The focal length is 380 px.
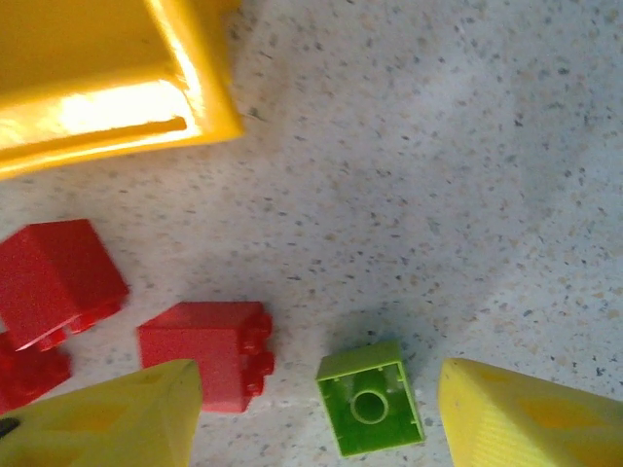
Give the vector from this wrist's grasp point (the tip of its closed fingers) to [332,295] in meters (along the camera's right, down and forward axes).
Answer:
(0.007, -0.011, 0.062)

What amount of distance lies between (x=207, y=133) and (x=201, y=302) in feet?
0.248

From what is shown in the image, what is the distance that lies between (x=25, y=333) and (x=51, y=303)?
0.017 metres

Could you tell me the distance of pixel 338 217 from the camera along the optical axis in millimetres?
151

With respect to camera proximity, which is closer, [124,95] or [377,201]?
[124,95]

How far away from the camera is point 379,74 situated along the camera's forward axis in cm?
14.3

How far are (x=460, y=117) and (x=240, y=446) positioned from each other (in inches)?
6.54

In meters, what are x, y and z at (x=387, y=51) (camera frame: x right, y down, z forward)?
(0.028, -0.070, 0.141)

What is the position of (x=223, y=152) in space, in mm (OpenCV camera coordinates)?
(-36, -35, 155)

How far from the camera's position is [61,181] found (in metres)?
0.167

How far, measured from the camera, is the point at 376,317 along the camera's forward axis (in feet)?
0.505

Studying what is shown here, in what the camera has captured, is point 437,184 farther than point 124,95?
Yes

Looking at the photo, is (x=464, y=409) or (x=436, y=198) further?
(x=436, y=198)

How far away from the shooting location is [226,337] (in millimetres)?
131

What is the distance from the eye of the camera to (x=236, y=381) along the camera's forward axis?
133 mm

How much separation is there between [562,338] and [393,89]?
114 millimetres

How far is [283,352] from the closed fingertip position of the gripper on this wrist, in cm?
7.1

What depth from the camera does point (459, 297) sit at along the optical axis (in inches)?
5.83

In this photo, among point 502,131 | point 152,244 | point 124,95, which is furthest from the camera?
point 152,244

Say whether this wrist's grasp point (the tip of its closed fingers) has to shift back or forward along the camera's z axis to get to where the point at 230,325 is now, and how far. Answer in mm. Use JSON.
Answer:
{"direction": "forward", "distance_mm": 40}

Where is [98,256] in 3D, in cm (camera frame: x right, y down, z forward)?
(-9.1, 0.8, 16.2)

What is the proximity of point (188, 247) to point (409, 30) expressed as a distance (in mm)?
122

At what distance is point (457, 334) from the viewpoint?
150 mm

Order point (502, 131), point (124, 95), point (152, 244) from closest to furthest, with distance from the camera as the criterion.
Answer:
point (124, 95) < point (502, 131) < point (152, 244)

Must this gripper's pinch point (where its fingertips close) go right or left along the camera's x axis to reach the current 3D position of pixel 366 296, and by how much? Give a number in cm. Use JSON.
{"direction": "right", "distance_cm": 2.0}

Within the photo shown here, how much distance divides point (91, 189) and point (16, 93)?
2.12 inches

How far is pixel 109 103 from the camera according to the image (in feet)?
0.383
